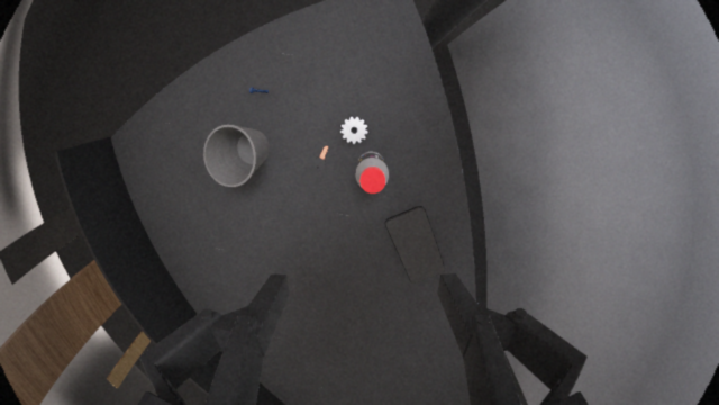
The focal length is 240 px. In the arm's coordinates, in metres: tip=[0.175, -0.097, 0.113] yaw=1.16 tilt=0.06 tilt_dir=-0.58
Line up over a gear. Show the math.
Gear: at (349, 133)
Spot straight below the gripper: (364, 174)
Gap right in the image ≈ -0.022 m
Gap up in the image ≈ 0.042 m
Image right, in the arm's axes = (cos(yaw), sin(yaw)) = (cos(1.16), sin(1.16)) = (0.399, 0.917)
Image up, in the arm's axes = (-sin(yaw), cos(yaw)) = (-0.917, 0.399)
Move = gap right · image right + gap up · image up = -0.022 · (0.399, 0.917) + 0.042 · (-0.917, 0.399) = (-0.047, -0.003) m
Target = tip + move = (0.175, -0.097) + (-0.047, -0.003) = (0.128, -0.100) m
Distance to move = √((-0.047)² + (-0.003)²) = 0.047 m
Lined up before the move (within 0.02 m)? 0.047 ≥ 0.02, so no
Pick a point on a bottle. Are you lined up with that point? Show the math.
Bottle: at (372, 173)
Spot straight below the gripper: (364, 174)
Gap right in the image ≈ 0.009 m
Gap up in the image ≈ 0.000 m
Image right, in the arm's axes = (cos(yaw), sin(yaw)) = (cos(1.16), sin(1.16)) = (0.399, 0.917)
Image up, in the arm's axes = (-sin(yaw), cos(yaw)) = (-0.917, 0.399)
Move = gap right · image right + gap up · image up = 0.009 · (0.399, 0.917) + 0.000 · (-0.917, 0.399) = (0.004, 0.008) m
Target = tip + move = (0.175, -0.097) + (0.004, 0.008) = (0.179, -0.089) m
Distance to move = √(0.004² + 0.008²) = 0.009 m
Lined up (within 0.02 m)? 0.009 < 0.02, so yes
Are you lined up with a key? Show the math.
Key: at (320, 160)
Spot straight below the gripper: (364, 174)
Gap right in the image ≈ -0.068 m
Gap up in the image ≈ 0.001 m
Image right, in the arm's axes = (cos(yaw), sin(yaw)) = (cos(1.16), sin(1.16)) = (0.399, 0.917)
Image up, in the arm's axes = (-sin(yaw), cos(yaw)) = (-0.917, 0.399)
Move = gap right · image right + gap up · image up = -0.068 · (0.399, 0.917) + 0.001 · (-0.917, 0.399) = (-0.028, -0.062) m
Target = tip + move = (0.175, -0.097) + (-0.028, -0.062) = (0.147, -0.159) m
Distance to move = √((-0.028)² + (-0.062)²) = 0.068 m
Lined up (within 0.02 m)? 0.068 ≥ 0.02, so no
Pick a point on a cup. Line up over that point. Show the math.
Cup: at (234, 153)
Spot straight below the gripper: (364, 174)
Gap right in the image ≈ -0.211 m
Gap up in the image ≈ 0.021 m
Image right, in the arm's axes = (cos(yaw), sin(yaw)) = (cos(1.16), sin(1.16)) = (0.399, 0.917)
Image up, in the arm's axes = (-sin(yaw), cos(yaw)) = (-0.917, 0.399)
Move = gap right · image right + gap up · image up = -0.211 · (0.399, 0.917) + 0.021 · (-0.917, 0.399) = (-0.103, -0.185) m
Target = tip + move = (0.175, -0.097) + (-0.103, -0.185) = (0.072, -0.282) m
Distance to move = √((-0.103)² + (-0.185)²) = 0.212 m
Lined up before the move (within 0.02 m)? 0.212 ≥ 0.02, so no
